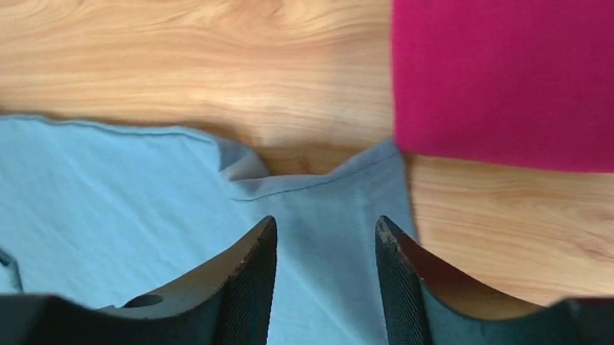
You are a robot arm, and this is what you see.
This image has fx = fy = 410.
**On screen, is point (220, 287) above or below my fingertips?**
Below

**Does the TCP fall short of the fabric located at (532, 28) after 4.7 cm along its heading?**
No

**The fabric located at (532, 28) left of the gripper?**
No

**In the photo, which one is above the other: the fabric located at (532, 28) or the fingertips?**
The fabric located at (532, 28)

